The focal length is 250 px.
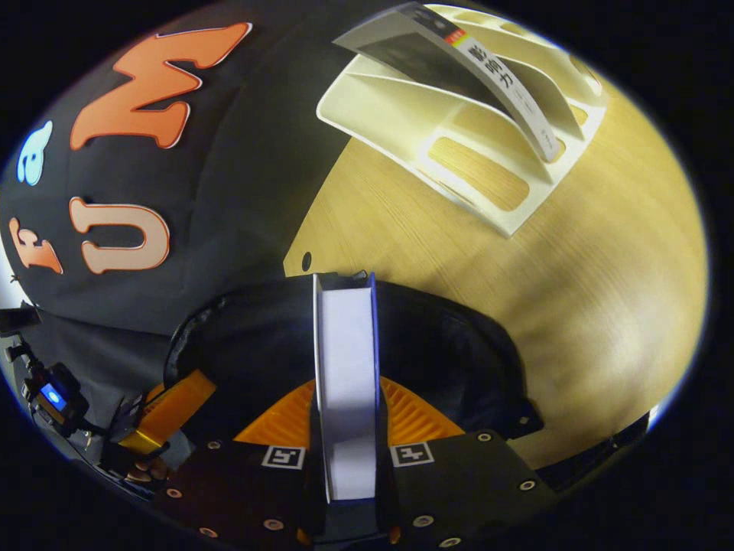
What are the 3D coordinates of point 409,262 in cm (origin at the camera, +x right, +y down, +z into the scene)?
(6.5, -2.2, 36.8)

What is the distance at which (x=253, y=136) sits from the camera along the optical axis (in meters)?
0.394

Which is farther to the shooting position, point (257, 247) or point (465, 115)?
point (257, 247)

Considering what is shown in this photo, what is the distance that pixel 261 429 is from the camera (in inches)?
2.99

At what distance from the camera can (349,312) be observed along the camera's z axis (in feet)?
0.448

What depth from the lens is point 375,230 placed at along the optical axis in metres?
0.438

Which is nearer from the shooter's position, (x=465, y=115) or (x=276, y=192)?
(x=465, y=115)

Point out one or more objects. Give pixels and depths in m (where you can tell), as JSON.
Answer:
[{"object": "bookshelf", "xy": [460, 130], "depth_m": 0.280}, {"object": "leaning book", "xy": [498, 73]}, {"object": "wooden table", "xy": [575, 268]}]

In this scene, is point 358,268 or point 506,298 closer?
point 506,298

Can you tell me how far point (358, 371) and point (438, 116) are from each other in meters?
0.397

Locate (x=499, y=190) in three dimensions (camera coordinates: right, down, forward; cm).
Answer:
(16.2, -11.4, 24.7)

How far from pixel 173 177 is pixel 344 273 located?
1.483 ft

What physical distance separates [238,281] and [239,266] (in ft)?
0.289

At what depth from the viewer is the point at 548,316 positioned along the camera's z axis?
0.200 m

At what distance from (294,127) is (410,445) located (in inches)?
23.16

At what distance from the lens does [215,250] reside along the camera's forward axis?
596 millimetres

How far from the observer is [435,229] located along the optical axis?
331mm

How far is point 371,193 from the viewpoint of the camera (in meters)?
0.451
